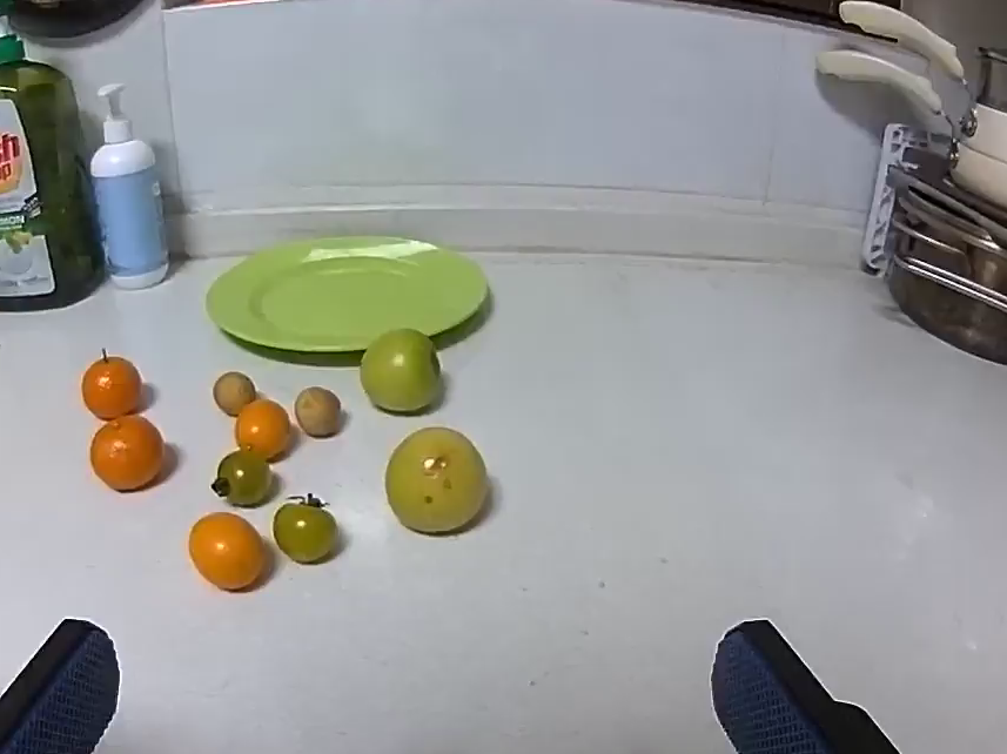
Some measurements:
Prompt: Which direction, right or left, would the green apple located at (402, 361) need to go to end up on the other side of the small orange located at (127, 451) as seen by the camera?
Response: left

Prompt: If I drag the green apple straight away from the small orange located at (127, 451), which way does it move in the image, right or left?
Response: right

